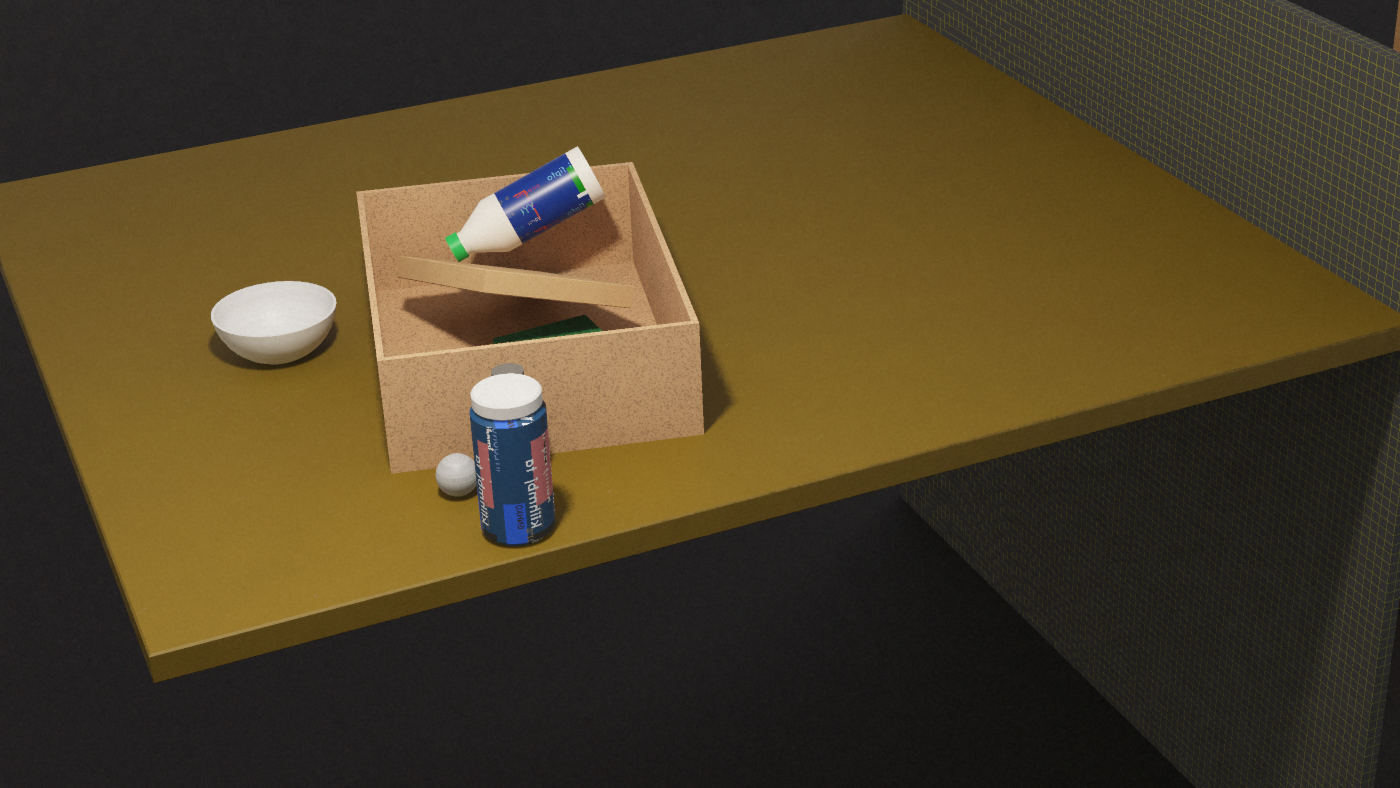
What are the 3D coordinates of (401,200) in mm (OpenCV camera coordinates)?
(-321, -208, 2379)

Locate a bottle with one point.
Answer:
(528,207)

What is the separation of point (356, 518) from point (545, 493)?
190 millimetres

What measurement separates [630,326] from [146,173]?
0.78m

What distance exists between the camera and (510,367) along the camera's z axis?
2.02 meters

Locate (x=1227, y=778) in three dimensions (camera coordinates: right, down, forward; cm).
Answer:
(67.2, 49.0, 281.9)

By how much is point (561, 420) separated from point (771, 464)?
0.666ft

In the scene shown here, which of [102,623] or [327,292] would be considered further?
[102,623]

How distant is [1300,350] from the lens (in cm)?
222.8

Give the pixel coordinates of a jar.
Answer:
(512, 459)

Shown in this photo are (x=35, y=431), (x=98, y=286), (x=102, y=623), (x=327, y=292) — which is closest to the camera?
(x=327, y=292)

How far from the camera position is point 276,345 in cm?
224.0

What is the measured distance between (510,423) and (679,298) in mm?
297

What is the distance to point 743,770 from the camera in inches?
116.77

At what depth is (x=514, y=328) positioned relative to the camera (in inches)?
91.79

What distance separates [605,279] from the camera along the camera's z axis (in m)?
2.43

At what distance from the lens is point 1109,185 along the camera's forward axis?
2.60 metres

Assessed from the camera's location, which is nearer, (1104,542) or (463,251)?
(463,251)

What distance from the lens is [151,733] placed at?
10.132 ft
